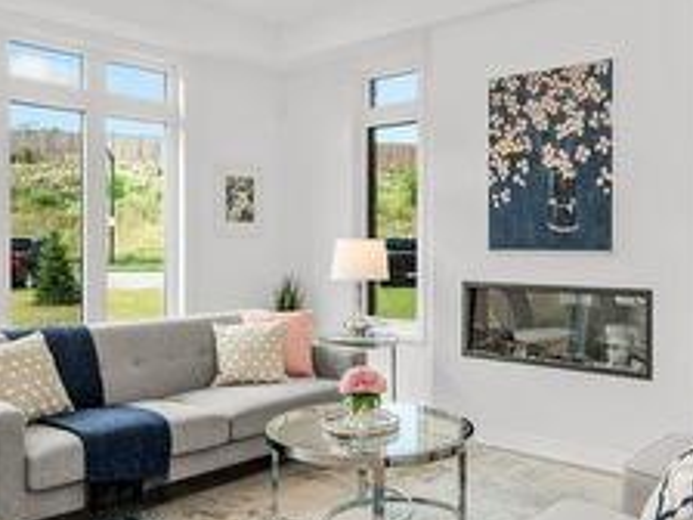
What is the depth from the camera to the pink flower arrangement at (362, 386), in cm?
312.5
